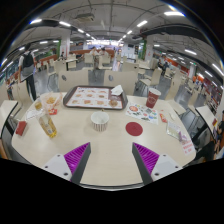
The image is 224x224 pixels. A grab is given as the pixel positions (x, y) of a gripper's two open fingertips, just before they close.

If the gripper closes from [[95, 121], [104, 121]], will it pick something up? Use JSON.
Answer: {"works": false, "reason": "too_narrow"}

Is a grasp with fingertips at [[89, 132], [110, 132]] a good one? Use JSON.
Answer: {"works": false, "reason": "misses"}

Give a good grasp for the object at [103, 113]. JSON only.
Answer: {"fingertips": [[90, 122], [109, 122]]}

